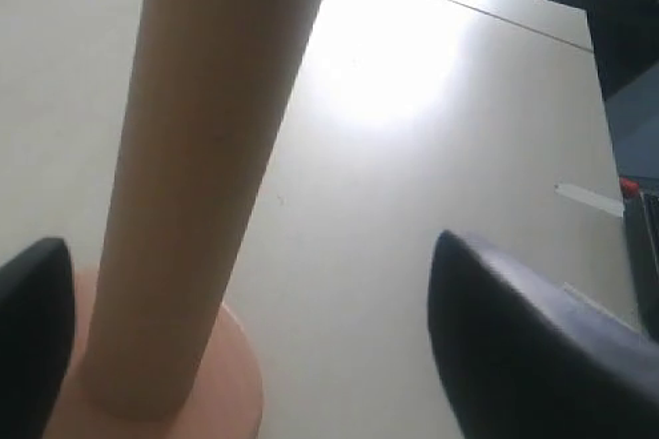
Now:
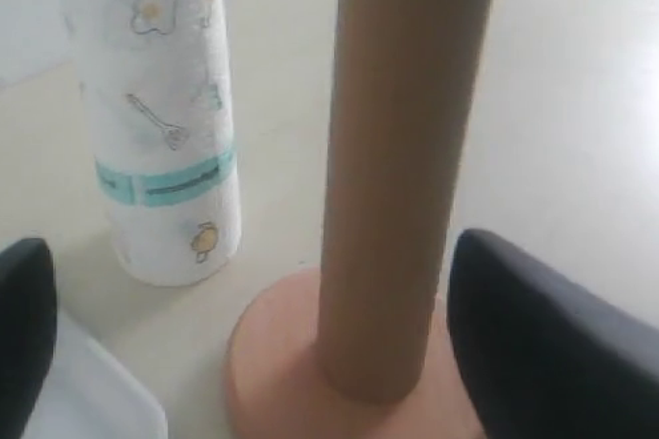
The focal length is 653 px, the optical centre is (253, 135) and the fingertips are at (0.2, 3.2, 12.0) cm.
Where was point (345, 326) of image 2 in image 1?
[126, 355]
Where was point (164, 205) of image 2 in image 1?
out of view
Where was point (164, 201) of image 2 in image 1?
out of view
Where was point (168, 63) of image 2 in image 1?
out of view
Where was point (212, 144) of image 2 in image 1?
out of view
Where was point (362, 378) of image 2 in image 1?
[143, 399]
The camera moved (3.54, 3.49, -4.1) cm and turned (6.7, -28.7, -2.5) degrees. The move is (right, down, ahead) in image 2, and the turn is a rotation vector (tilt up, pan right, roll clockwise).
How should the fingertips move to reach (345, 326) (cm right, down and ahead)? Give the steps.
In image 1: (126, 355)
Lens distortion: small
With the camera's turn undone = (126, 355) rotated by (-6.7, 28.7, 2.5) degrees = (451, 454)
Parallax in y = 454 - 326 = 128 px
Pixels from centre = 454 - 135 = 319 px
Depth = (focal length · move down - pixels from centre · move ahead) / parallax = (653 · 3.49 - 319 · (-4.1)) / 128 = (2278.97 - (-1307.9)) / 128 = 3586.87 / 128 = 28.0 cm
Right of the camera = (x - centre x) · depth / focal length = (345 - 253) · 28.0 / 653 = 3.9 cm
Down from the camera = (y - centre y) · depth / focal length = (326 - 135) · 28.0 / 653 = 8.2 cm
From the fingertips = (right, down, depth) - fingertips = (3.9, 8.2, 28.0) - (0.2, 3.2, 12.0) = (3.7, 5.0, 16.0) cm
Between the fingers? no
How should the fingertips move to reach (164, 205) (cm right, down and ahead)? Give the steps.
In image 1: out of view, so can't triangulate
Estimated depth ≈ 35.7 cm
Right of the camera = (x - centre x) · depth / focal length = (164 - 253) · 35.7 / 653 = -4.9 cm
Down from the camera = (y - centre y) · depth / focal length = (205 - 135) · 35.7 / 653 = 3.8 cm
From the fingertips = (right, down, depth) - fingertips = (-4.9, 3.8, 35.7) - (0.2, 3.2, 12.0) = (-5.1, 0.6, 23.7) cm
Between the fingers? no
